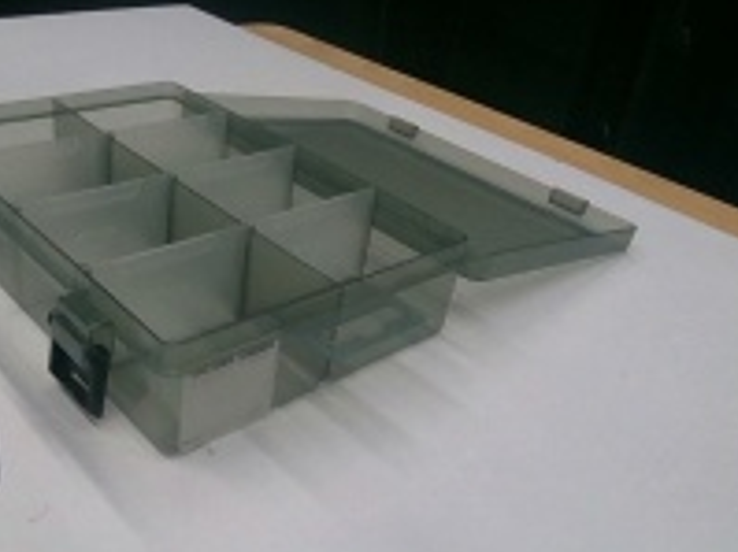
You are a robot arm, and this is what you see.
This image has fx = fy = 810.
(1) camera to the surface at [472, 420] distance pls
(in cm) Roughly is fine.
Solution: It's 27 centimetres away.
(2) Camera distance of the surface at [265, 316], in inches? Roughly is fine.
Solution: It's roughly 9 inches from the lens.
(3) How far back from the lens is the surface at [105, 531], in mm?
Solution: The camera is 206 millimetres from the surface at [105, 531].
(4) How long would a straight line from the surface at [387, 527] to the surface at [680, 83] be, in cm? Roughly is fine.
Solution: Just about 146 centimetres.
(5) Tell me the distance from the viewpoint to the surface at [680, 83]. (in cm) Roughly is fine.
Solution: I'd say 151 centimetres.
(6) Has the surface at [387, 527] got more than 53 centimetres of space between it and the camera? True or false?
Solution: false
